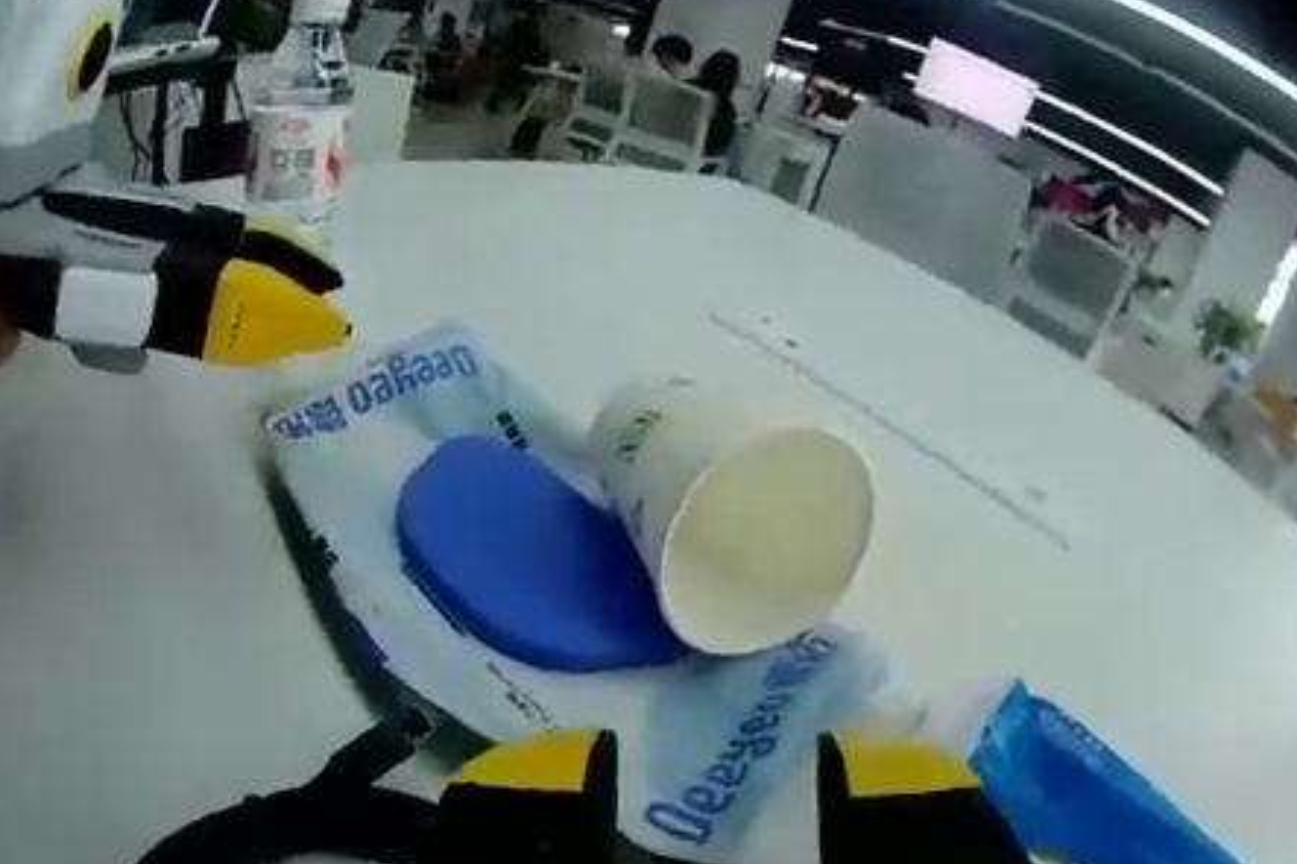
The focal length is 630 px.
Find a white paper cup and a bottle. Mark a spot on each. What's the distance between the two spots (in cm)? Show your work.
White paper cup: pixel (745, 499), depth ≈ 16.0 cm
Bottle: pixel (303, 112), depth ≈ 21.8 cm
Difference across the image ≈ 27.0 cm
Depth difference = 21.8 - 16.0 = 5.8 cm
Distance = sqrt(difference across the image^2 + depth difference^2) = sqrt(27.0^2 + 5.8^2) = 27.6 cm
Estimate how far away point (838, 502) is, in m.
0.170
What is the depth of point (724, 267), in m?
0.549
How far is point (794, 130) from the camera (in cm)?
373.5
